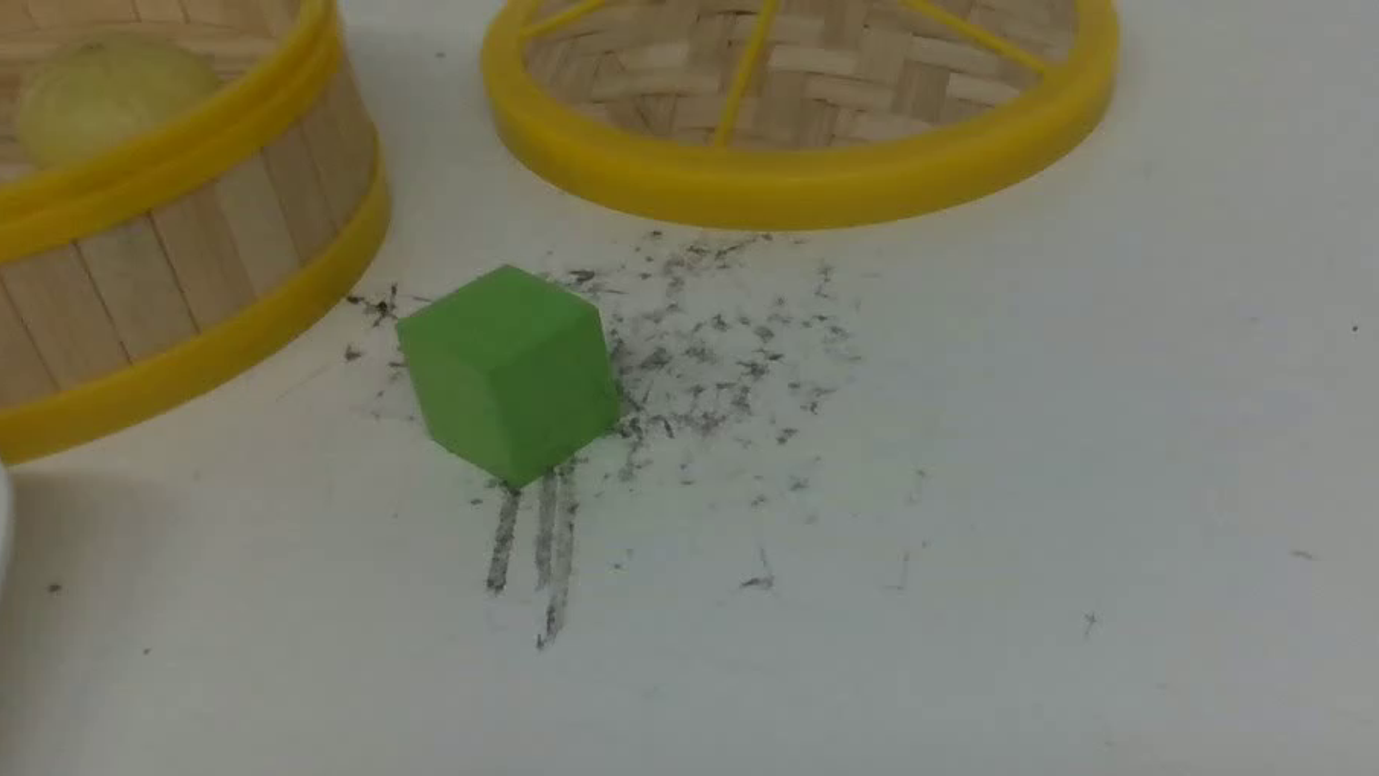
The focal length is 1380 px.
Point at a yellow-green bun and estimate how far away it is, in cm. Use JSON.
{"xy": [110, 95], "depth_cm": 36.2}
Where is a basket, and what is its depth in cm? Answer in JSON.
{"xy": [78, 305], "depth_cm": 33.1}
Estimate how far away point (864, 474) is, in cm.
33.0
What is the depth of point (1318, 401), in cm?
34.5
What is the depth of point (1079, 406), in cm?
34.8
